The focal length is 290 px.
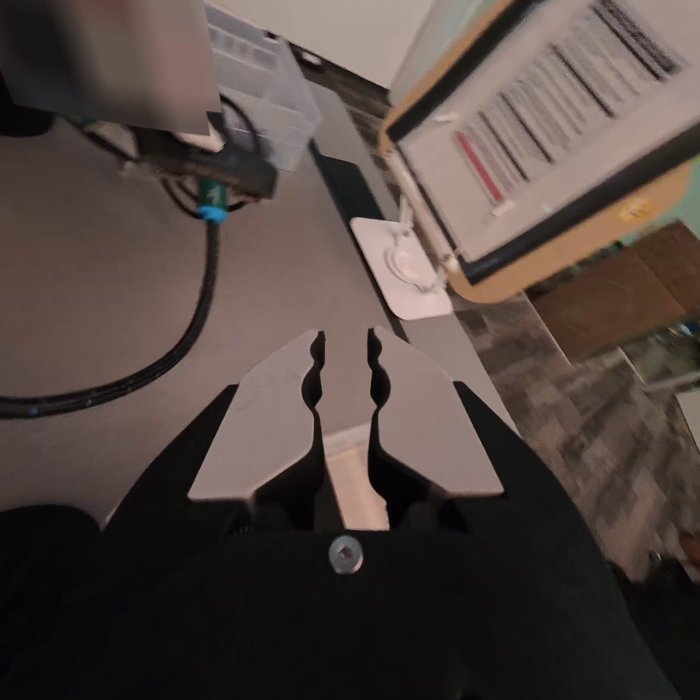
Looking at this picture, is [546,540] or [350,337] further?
[350,337]

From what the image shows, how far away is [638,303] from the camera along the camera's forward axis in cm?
198.8

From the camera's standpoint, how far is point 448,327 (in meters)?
0.56

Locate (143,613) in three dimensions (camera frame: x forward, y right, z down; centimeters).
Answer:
(4.4, -3.1, 3.9)

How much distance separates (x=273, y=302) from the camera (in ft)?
1.29

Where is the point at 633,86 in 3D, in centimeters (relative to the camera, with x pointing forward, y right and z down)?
(28.7, 27.7, -25.7)

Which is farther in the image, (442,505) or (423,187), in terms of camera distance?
(423,187)

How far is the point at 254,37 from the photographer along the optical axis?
19.37 inches

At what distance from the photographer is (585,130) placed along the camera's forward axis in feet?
1.02

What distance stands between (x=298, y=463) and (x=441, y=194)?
1.406ft

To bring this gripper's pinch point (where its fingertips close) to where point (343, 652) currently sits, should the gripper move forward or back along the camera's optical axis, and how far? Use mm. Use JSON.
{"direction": "back", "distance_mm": 105}

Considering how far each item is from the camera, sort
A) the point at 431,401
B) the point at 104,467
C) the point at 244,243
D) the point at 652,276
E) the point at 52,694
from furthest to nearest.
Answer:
1. the point at 652,276
2. the point at 244,243
3. the point at 104,467
4. the point at 431,401
5. the point at 52,694

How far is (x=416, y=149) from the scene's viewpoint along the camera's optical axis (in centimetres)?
42.1

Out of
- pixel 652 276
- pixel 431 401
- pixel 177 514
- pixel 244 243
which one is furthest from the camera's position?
pixel 652 276

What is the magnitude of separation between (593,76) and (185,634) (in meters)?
0.50

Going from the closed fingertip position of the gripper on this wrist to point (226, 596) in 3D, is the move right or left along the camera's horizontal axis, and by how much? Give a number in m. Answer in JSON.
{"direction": "left", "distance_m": 0.018}

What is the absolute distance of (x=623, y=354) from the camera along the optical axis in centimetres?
311.2

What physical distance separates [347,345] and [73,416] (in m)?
0.30

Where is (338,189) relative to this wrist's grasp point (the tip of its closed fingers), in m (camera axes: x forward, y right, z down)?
(0.434, -0.021, -0.309)

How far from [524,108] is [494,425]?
43.5 centimetres

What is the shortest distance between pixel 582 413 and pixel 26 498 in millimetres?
2737

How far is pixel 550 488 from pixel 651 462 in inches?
132.77

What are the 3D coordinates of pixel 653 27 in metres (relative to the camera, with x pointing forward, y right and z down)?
(0.277, 0.286, -0.304)

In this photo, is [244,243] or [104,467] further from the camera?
[244,243]

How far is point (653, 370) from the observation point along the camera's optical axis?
3.37 meters

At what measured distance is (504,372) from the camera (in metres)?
1.88

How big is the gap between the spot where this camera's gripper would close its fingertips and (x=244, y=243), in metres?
0.34
